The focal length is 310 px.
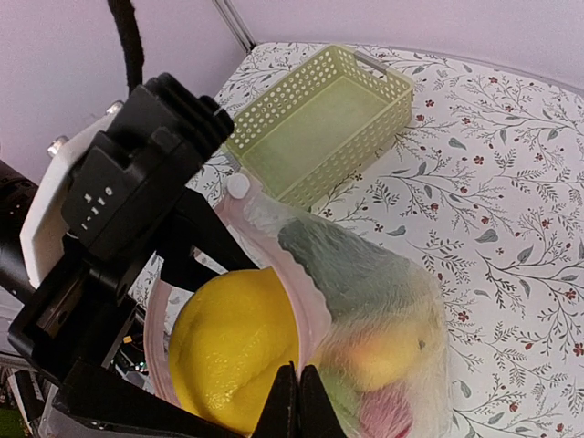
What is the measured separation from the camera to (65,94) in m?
0.466

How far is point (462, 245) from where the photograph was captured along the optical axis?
380 millimetres

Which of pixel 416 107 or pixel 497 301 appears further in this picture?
pixel 416 107

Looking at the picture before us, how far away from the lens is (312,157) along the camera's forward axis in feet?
1.730

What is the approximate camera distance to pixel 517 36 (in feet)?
1.303

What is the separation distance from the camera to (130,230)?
2.84 inches

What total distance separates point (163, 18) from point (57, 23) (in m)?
0.256

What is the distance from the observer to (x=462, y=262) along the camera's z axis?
0.372 metres

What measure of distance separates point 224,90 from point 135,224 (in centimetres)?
74.1

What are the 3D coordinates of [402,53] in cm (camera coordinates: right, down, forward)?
(23.0, -34.4, 56.4)

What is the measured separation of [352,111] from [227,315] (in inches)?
19.58

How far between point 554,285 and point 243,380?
0.417m

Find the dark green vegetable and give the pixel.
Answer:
[356,265]

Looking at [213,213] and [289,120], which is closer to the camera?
[213,213]

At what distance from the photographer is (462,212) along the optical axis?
39.8cm

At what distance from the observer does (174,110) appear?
0.203 ft

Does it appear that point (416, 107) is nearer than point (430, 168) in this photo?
No

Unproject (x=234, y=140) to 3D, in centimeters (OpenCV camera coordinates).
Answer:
(-11.0, -14.2, 55.9)
